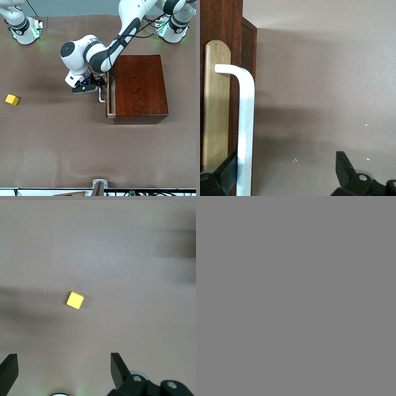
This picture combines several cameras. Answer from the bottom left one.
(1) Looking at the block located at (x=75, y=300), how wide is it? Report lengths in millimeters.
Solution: Roughly 54 mm.
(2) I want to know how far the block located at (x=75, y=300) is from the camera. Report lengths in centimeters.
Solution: Looks like 56.9 cm.
